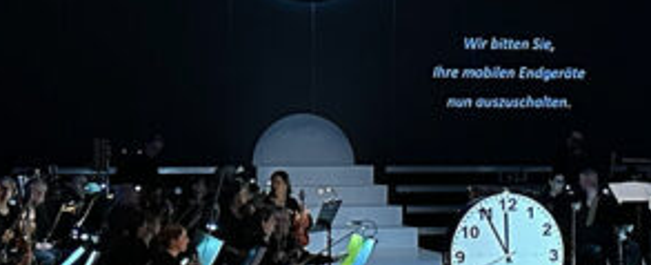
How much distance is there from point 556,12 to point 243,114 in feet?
11.5

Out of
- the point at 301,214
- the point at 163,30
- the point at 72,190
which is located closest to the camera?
the point at 301,214

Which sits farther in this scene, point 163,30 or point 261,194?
point 163,30

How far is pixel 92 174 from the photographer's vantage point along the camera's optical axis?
15933 mm

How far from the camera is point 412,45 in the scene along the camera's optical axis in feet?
61.9

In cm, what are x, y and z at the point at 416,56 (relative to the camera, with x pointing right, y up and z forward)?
(97, 80, 1889)

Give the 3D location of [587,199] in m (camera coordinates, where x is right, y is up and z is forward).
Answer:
(2.08, -0.53, 14.00)

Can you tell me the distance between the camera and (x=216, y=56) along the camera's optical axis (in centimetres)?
1874

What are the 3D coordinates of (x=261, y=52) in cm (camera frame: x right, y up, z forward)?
(-68, 85, 1888)

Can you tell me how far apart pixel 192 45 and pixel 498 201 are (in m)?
7.65

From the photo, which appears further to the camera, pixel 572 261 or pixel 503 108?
pixel 503 108

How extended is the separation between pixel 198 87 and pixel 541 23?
3688 millimetres

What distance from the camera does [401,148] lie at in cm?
1893

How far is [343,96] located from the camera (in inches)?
746

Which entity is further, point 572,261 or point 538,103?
point 538,103

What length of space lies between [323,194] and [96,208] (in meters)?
3.57

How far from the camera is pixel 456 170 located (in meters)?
18.5

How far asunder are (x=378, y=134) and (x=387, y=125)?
0.13m

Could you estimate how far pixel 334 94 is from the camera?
1894cm

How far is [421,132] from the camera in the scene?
1893cm

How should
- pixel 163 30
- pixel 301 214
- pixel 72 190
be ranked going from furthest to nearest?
1. pixel 163 30
2. pixel 72 190
3. pixel 301 214

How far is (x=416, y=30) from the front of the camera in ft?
61.9

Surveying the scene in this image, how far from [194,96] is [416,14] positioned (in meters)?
2.49
